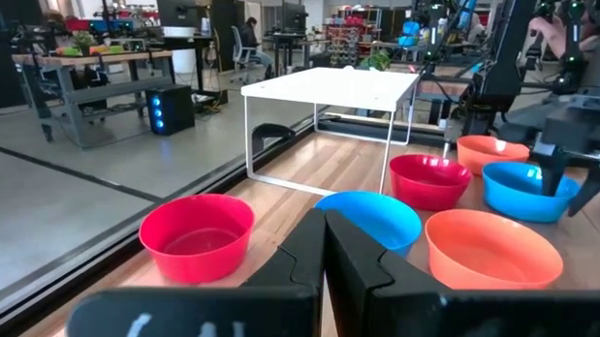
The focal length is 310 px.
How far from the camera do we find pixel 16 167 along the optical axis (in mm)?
2472

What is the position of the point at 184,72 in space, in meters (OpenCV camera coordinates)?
(-1.382, -1.154, 3.761)

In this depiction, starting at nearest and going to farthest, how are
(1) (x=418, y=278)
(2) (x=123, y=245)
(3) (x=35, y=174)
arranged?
(1) (x=418, y=278) < (2) (x=123, y=245) < (3) (x=35, y=174)

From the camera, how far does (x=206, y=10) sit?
11.912ft

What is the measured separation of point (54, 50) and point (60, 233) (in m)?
1.519

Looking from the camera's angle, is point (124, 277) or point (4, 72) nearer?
point (124, 277)

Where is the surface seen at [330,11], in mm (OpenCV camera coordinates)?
(375, -1970, 3945)

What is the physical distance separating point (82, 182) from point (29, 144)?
1.129m

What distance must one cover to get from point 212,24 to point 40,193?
267.0 centimetres

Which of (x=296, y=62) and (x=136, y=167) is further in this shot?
(x=296, y=62)

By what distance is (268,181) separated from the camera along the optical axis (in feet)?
1.694

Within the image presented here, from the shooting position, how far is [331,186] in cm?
50.9

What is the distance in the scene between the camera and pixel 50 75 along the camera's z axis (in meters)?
2.806

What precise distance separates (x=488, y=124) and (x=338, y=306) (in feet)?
2.270

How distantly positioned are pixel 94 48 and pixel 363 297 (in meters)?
2.909

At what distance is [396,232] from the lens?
1.219ft

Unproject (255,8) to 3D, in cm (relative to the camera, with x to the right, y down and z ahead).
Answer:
(-58.2, -209.1, 410.6)

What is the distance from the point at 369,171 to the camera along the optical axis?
55.9 cm

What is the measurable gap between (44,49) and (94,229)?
166.5cm

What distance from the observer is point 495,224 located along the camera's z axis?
34.4 centimetres

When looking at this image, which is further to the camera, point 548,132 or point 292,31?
point 292,31

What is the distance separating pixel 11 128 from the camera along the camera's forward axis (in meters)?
3.216

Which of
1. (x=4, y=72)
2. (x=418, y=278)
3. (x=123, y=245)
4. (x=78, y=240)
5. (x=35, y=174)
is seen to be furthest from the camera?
(x=4, y=72)
